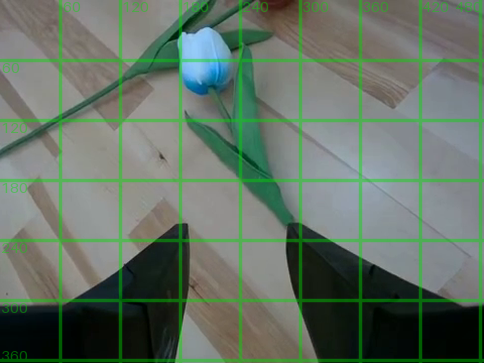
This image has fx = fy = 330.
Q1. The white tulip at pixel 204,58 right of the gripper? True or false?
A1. false

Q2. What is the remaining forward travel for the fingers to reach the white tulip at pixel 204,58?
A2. The fingertips would draw level with the white tulip at pixel 204,58 after a forward move of 137 millimeters.

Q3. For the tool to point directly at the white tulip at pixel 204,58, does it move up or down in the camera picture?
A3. To be aimed dead at the white tulip at pixel 204,58, I should move in my camera view up.

